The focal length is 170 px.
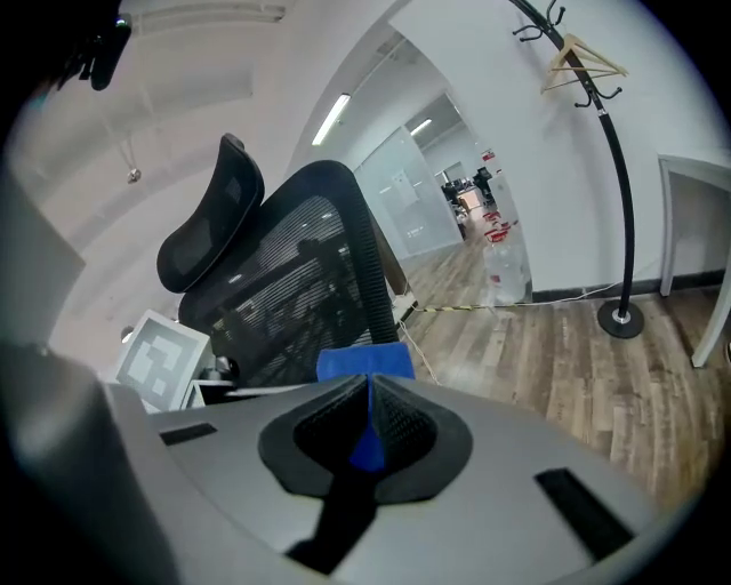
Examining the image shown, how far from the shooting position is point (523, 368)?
2.195 ft

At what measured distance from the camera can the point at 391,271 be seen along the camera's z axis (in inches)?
72.98

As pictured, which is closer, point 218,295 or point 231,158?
point 231,158

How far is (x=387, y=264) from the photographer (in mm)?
1829

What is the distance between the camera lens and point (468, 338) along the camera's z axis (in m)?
1.061

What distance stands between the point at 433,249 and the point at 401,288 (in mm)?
1930

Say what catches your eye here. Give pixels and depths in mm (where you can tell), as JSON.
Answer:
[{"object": "headrest", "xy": [211, 234]}, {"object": "coat stand", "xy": [626, 210]}, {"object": "wood floor", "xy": [571, 376]}, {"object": "blue cloth", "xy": [367, 361], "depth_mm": 153}, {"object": "black mesh office chair", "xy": [304, 286]}]

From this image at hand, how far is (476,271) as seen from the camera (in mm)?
1741

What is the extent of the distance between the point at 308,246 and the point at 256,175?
0.114 metres

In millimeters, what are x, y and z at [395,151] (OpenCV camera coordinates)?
(450, -2533, 2618)

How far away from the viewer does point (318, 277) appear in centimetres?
22.8

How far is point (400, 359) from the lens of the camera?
6.04 inches

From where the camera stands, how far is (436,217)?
293.9 cm

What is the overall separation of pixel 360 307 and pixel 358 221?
0.343 ft

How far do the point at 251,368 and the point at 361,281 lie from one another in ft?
0.916

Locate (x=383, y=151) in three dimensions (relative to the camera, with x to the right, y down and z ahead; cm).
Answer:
(23.3, -264.7, 274.8)

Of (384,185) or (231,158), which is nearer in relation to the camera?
(231,158)

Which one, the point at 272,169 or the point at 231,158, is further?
the point at 272,169
